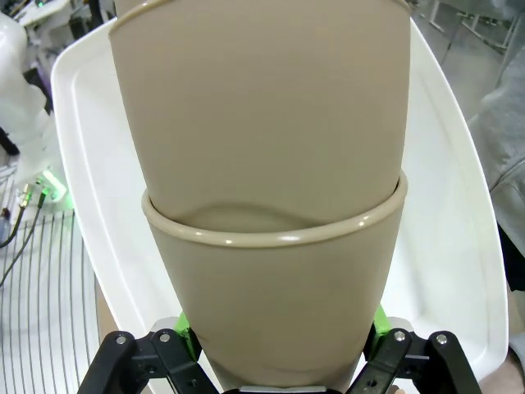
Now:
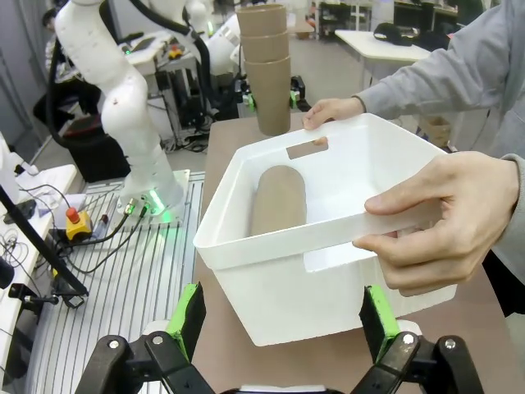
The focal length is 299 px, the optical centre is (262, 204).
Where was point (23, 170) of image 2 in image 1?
out of view
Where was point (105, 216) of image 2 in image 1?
[6, 210]
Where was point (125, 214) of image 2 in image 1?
[21, 207]
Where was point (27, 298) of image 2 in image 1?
out of view
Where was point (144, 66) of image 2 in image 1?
[59, 16]
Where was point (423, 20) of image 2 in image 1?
out of view
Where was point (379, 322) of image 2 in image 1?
on the gripper
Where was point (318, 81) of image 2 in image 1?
hidden
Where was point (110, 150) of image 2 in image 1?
hidden
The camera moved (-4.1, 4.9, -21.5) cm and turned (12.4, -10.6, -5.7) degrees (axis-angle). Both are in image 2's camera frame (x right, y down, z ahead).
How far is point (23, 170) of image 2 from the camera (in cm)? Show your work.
In image 1: out of view, so can't triangulate
Depth by eye ≈ 90.8 cm
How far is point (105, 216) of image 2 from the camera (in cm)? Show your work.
In image 1: (6, 210)
Lens distortion: too large to triangulate
Depth by eye ≈ 88.2 cm
